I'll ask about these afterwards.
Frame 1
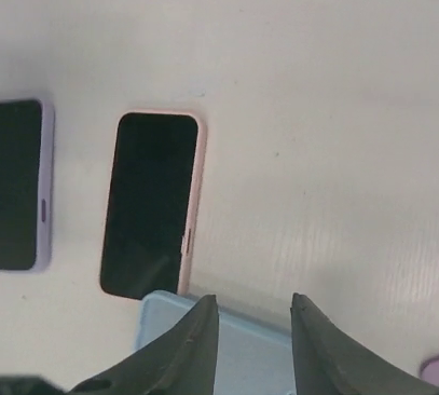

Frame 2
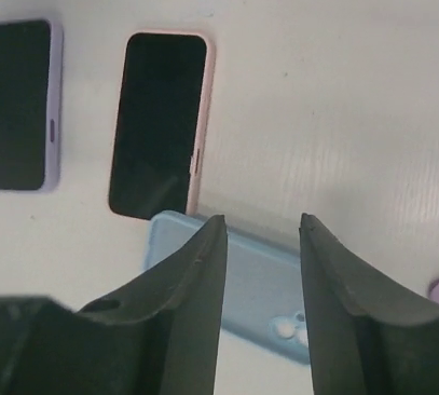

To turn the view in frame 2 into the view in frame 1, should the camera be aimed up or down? up
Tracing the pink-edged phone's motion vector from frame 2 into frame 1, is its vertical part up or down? down
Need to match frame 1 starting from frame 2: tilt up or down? up
